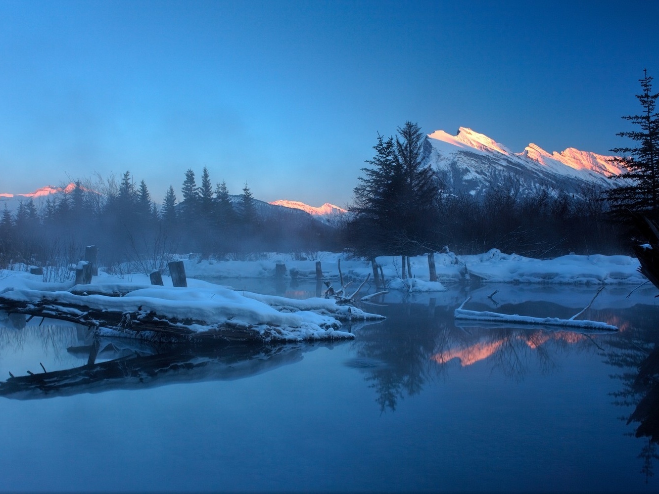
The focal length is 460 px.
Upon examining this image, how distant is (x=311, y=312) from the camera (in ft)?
30.7

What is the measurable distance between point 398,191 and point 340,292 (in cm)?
1315

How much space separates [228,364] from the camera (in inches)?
262

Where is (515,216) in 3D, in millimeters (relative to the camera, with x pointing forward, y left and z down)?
(40738, -16186, -2674)

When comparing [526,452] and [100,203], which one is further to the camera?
[100,203]

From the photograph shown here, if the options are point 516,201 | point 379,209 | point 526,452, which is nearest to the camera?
point 526,452

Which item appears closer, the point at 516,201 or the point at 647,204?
the point at 647,204

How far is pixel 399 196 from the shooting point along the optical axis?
24932mm

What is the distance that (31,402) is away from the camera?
16.1 ft

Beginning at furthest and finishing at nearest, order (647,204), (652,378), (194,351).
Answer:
(647,204)
(194,351)
(652,378)

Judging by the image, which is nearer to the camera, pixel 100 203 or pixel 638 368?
pixel 638 368

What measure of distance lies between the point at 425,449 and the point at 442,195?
45787 millimetres

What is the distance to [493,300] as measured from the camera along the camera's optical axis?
613 inches

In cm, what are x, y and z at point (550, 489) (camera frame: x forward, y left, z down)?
(315, -149, 164)

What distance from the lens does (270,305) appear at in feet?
31.2

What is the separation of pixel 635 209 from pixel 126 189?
43328 mm

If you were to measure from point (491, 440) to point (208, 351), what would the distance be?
494cm

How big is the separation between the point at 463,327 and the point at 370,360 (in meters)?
3.75

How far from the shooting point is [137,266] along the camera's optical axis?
916 inches

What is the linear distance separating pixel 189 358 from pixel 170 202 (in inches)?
2223

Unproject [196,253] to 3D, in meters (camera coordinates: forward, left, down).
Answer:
(42.95, 12.44, 0.65)

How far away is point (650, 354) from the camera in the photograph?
7.32 metres

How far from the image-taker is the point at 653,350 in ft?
25.0
